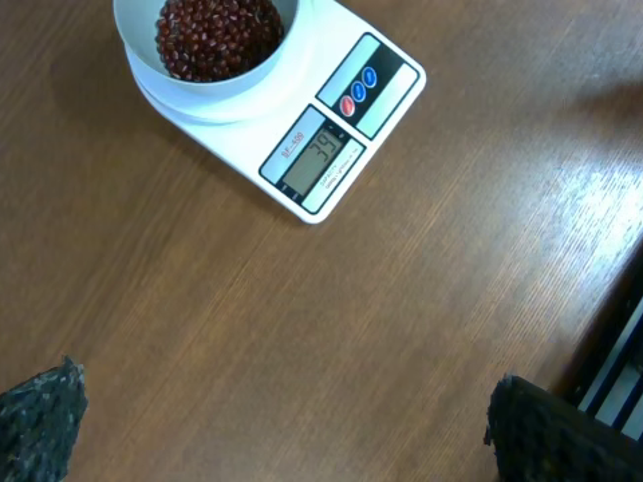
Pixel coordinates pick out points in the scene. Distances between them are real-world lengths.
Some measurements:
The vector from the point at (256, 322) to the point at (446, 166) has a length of 20 cm.
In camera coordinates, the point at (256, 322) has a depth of 34 cm.
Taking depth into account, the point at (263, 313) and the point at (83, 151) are 20 cm apart.
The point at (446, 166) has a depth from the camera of 36 cm.
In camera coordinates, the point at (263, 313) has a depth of 34 cm.
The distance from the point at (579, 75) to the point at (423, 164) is 15 cm.
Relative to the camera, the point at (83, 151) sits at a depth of 34 cm.
